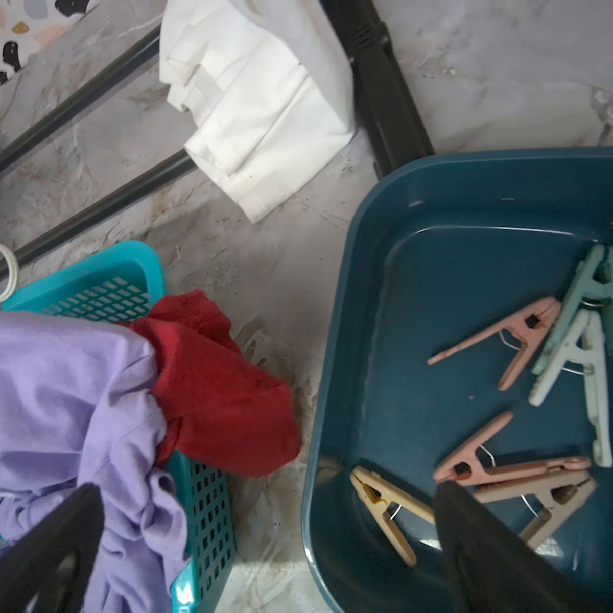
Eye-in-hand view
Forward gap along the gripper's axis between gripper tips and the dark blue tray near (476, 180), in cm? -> 14.5 centimeters
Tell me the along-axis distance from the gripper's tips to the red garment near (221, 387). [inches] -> 3.3 inches
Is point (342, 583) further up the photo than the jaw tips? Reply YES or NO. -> NO
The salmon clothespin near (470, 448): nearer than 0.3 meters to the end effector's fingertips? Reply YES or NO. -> YES
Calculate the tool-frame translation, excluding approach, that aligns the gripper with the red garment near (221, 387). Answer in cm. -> Left by 2.7 centimeters; down by 3.2 centimeters
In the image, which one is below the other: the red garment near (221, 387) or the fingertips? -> The fingertips
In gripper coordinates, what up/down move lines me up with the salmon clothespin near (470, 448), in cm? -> Down by 7.7 centimeters
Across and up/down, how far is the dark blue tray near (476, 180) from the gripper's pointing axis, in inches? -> Right by 4.6 inches; up by 2.3 inches
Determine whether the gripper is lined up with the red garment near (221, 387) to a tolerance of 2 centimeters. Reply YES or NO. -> NO
